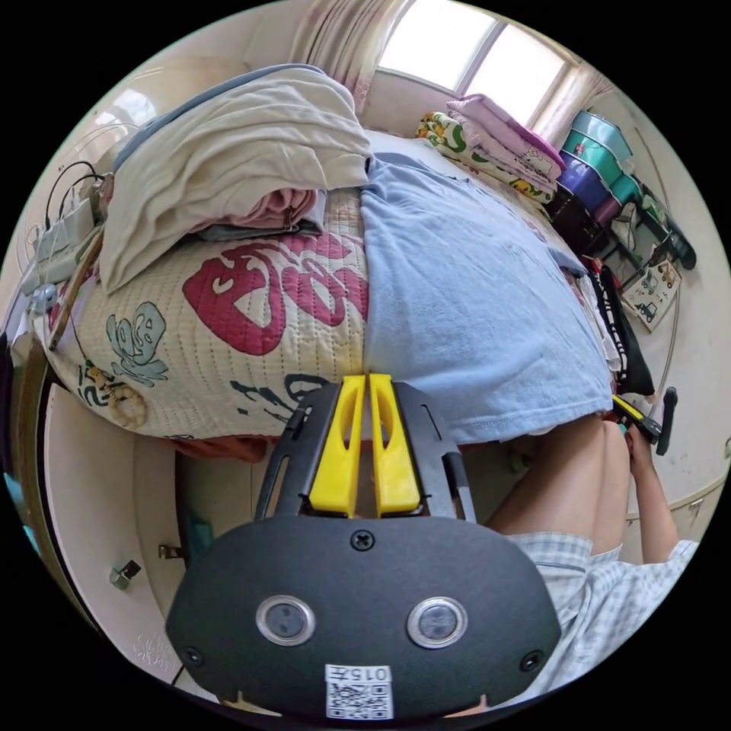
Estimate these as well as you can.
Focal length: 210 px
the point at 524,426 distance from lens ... 16.3 centimeters.
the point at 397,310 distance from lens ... 18.6 centimeters.
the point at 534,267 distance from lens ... 33.6 centimeters.
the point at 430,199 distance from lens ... 31.8 centimeters.
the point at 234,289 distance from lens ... 15.0 centimeters.
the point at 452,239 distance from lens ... 26.5 centimeters.
